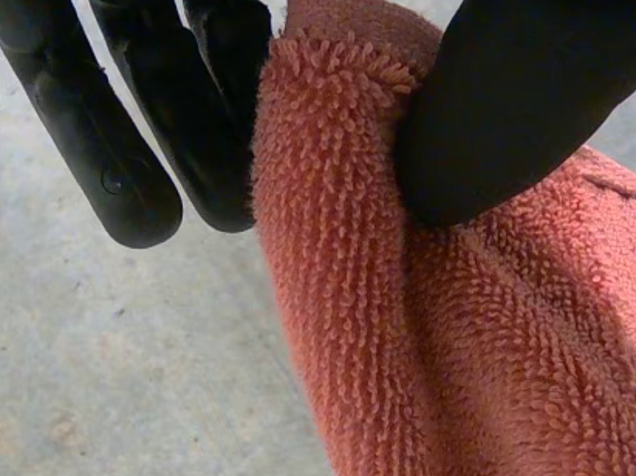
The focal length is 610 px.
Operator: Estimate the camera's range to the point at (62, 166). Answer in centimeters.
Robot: 73.6 centimeters
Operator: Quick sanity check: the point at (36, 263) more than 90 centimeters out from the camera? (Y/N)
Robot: N
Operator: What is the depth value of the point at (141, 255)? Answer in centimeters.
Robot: 73.0 centimeters
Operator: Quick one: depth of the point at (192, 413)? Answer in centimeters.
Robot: 69.4 centimeters
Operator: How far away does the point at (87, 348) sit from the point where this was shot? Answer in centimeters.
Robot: 68.7 centimeters
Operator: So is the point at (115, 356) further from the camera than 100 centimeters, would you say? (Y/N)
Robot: N
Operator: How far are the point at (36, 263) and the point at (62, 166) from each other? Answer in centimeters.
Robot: 12.5 centimeters
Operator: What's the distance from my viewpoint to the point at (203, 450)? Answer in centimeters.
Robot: 68.7 centimeters
